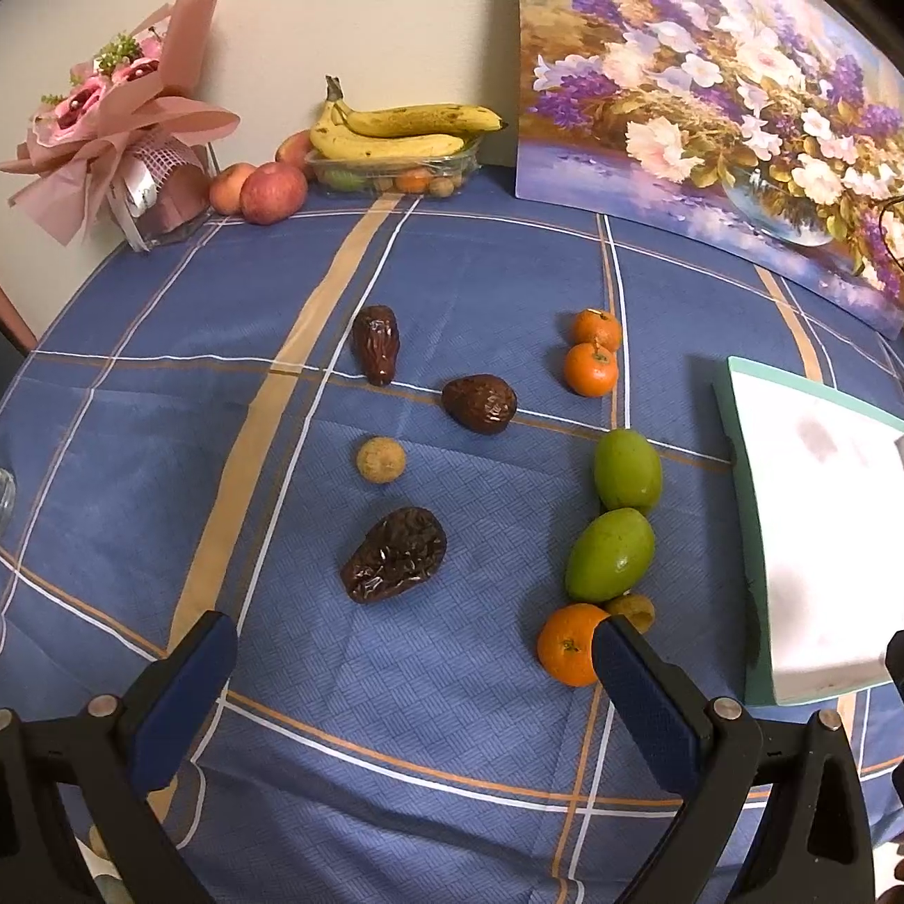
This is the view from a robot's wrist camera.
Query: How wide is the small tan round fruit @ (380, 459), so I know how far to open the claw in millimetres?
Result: 28
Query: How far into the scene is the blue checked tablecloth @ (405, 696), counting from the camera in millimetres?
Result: 190
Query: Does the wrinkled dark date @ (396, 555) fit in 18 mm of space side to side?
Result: No
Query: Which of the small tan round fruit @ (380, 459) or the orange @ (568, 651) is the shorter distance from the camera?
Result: orange
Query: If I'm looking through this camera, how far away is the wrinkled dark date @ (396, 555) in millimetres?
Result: 198
